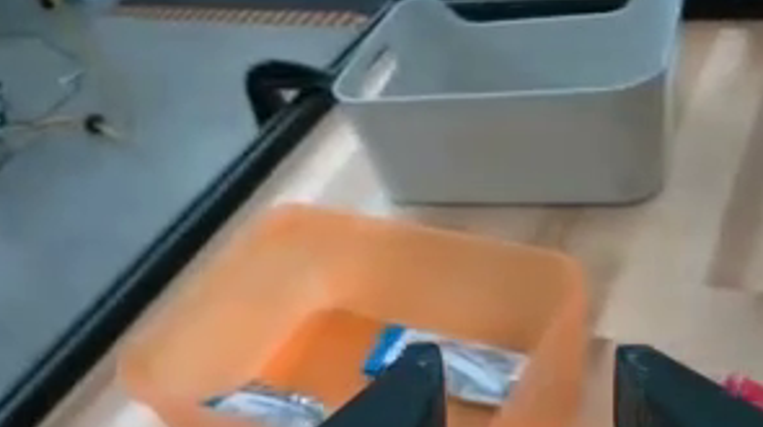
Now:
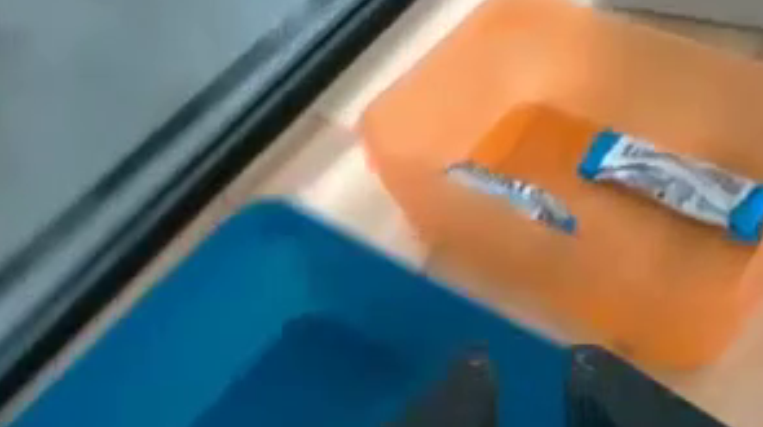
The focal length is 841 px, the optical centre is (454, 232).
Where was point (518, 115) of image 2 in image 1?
[311, 323]
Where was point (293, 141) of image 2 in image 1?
[88, 390]
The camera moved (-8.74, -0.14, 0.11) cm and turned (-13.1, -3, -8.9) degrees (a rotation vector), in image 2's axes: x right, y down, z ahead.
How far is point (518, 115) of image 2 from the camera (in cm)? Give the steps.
Match in image 1: (311, 323)
Lens distortion: small
Without the rotation = (311, 323) rotated by (13.1, 3, 8.9) degrees = (358, 111)
Shift in x = 358 - 518 = -160 px
Pixels from centre = 358 - 454 = -96 px
Depth = (focal length * move right - pixels from centre * move ahead) / shift = (841 * (-8.74) - (-96) * 0.11) / (-160) = (-7350.34 - (-10.56)) / (-160) = -7339.78 / (-160) = 45.9 cm
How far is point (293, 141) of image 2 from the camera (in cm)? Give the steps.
Match in image 1: (88, 390)
Lens distortion: small
Without the rotation = (88, 390) rotated by (13.1, 3, 8.9) degrees = (138, 142)
Shift in x = 138 - 293 = -155 px
Pixels from centre = 138 - 454 = -316 px
Depth = (focal length * move right - pixels from centre * move ahead) / shift = (841 * (-8.74) - (-316) * 0.11) / (-155) = (-7350.34 - (-34.76)) / (-155) = -7315.58 / (-155) = 47.2 cm
